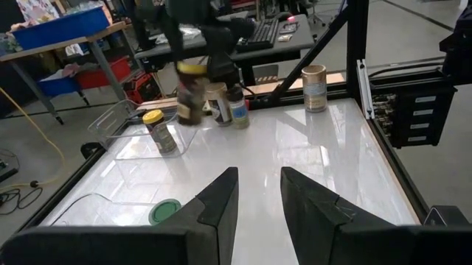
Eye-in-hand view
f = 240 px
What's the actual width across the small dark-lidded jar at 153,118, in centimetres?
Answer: ~4.3 centimetres
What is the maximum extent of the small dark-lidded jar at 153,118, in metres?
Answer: ~0.116 metres
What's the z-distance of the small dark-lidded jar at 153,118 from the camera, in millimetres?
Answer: ~573 millimetres
